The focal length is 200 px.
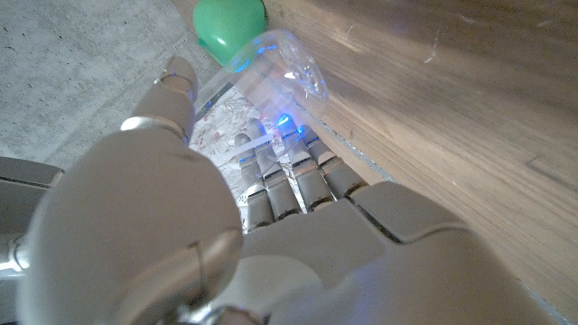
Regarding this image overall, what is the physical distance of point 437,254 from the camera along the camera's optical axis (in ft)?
0.178

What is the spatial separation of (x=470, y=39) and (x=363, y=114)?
0.112m

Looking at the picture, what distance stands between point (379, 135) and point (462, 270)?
0.570 ft

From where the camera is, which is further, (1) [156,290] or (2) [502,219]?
(2) [502,219]

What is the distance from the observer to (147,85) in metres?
0.760

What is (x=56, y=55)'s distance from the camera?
0.583 m

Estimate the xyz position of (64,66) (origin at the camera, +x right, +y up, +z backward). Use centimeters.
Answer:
(-65.6, 27.7, -60.4)

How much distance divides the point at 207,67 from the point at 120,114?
0.368 meters

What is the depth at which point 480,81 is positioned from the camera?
0.102 metres

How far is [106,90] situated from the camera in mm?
696

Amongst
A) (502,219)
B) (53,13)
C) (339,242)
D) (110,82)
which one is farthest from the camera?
(110,82)

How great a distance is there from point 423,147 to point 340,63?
9.6cm

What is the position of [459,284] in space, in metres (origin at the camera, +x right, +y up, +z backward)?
(0.043, -0.026, -0.049)

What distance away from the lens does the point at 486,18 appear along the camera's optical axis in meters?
0.084

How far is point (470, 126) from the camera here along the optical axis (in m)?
0.122

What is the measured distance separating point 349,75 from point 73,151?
39.35 inches

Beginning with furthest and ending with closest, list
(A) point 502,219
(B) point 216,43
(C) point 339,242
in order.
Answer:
(B) point 216,43, (A) point 502,219, (C) point 339,242

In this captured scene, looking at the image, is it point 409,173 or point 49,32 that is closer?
point 409,173

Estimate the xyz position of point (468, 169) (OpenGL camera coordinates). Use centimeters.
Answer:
(13.2, -0.1, -14.5)

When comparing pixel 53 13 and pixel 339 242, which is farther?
pixel 53 13

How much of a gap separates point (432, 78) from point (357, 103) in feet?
0.269

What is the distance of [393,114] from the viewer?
0.169m

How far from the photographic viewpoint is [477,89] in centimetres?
10.5
